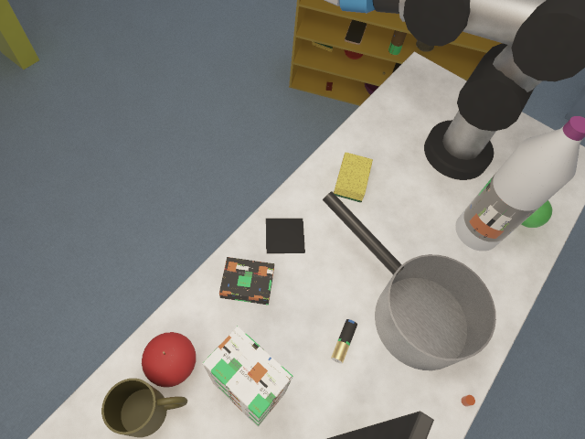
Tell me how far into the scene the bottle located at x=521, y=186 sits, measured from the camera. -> 660 millimeters
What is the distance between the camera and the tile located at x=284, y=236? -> 810 millimeters
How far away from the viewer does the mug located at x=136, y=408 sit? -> 653 millimeters
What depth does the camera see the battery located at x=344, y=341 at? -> 708 millimeters
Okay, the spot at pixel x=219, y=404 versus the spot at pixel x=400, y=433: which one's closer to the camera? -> the spot at pixel x=400, y=433
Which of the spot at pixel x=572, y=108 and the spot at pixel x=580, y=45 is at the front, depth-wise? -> the spot at pixel x=580, y=45
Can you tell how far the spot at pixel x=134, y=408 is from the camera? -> 653 millimeters
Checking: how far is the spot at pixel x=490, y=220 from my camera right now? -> 751 millimeters
